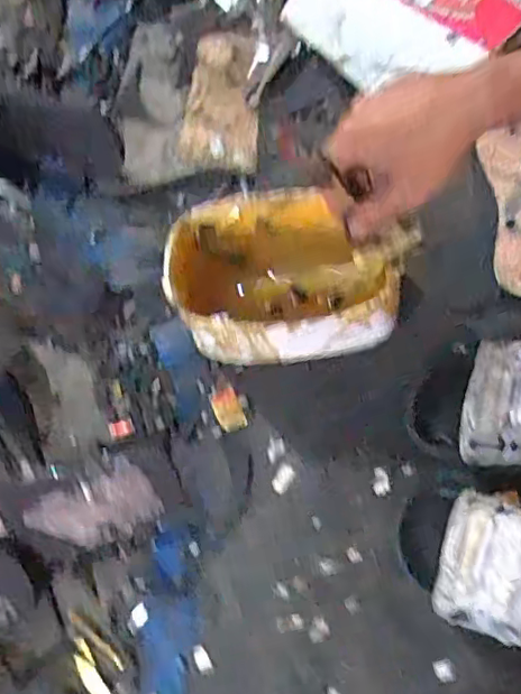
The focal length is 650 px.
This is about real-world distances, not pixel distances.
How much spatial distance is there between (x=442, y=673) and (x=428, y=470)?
0.177 m

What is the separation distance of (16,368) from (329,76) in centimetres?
43.9

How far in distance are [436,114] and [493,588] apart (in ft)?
1.122

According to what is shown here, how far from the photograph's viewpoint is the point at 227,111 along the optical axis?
0.738 m

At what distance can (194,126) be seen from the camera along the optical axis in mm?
735

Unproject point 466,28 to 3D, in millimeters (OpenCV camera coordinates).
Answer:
(219, -327, 733)

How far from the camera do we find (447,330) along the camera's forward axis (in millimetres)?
612

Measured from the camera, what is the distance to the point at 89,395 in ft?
2.150

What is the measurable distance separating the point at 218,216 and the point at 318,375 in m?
0.165

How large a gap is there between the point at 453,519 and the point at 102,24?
63.9cm

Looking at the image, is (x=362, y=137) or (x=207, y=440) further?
(x=207, y=440)

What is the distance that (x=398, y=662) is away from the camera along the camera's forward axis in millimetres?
512

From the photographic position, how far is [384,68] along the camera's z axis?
0.738 metres

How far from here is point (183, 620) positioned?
21.93 inches

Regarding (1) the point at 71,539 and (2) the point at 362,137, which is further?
(1) the point at 71,539

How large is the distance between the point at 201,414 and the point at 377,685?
294 millimetres

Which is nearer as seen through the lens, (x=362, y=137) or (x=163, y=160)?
(x=362, y=137)

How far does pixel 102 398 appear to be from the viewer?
655 millimetres

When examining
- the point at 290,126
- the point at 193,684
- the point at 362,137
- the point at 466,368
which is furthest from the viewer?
the point at 290,126

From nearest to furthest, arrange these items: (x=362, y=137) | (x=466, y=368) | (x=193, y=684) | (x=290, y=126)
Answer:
1. (x=362, y=137)
2. (x=193, y=684)
3. (x=466, y=368)
4. (x=290, y=126)

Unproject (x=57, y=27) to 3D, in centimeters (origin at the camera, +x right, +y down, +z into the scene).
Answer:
(-20.4, -32.1, 77.7)

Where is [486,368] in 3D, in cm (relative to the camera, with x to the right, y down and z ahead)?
(19.6, 1.8, 55.1)

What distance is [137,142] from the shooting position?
2.461 ft
